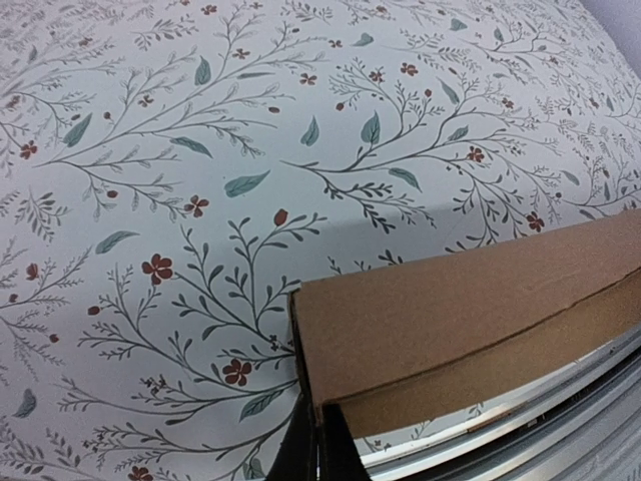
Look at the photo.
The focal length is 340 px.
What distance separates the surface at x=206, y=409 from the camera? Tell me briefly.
The depth of the surface at x=206, y=409 is 17.0 cm.
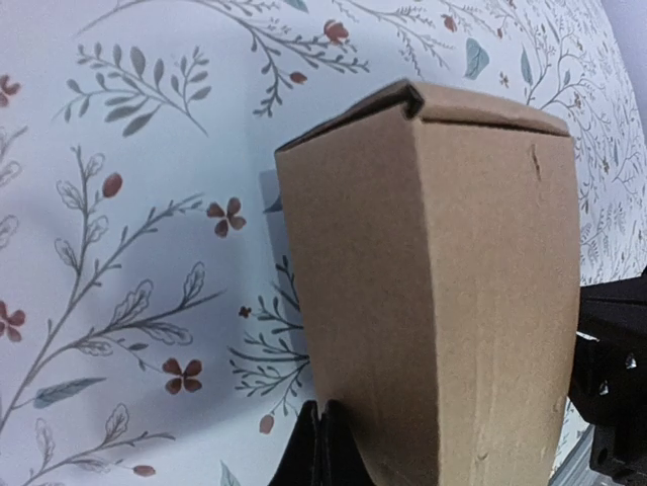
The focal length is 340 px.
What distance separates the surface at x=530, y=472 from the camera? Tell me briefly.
The depth of the surface at x=530, y=472 is 8.8 cm.
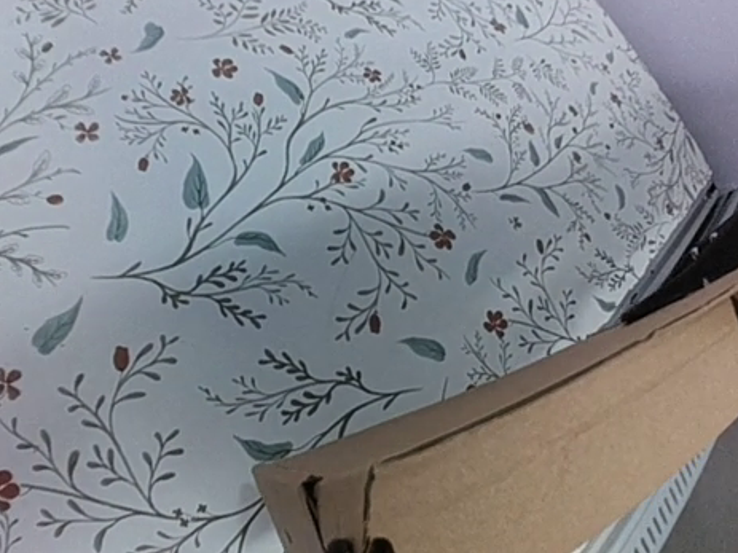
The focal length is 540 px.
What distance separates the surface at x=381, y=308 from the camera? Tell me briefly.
The depth of the surface at x=381, y=308 is 29.7 cm.
